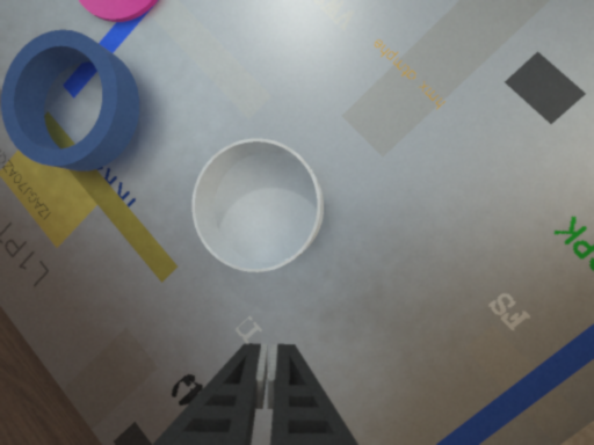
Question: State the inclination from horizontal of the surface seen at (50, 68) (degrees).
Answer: 90°.

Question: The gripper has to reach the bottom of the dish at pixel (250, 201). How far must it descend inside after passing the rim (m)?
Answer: 0.028 meters.

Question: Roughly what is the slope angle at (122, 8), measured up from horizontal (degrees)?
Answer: 0°.

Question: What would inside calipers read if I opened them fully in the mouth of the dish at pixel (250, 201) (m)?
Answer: 0.080 meters.

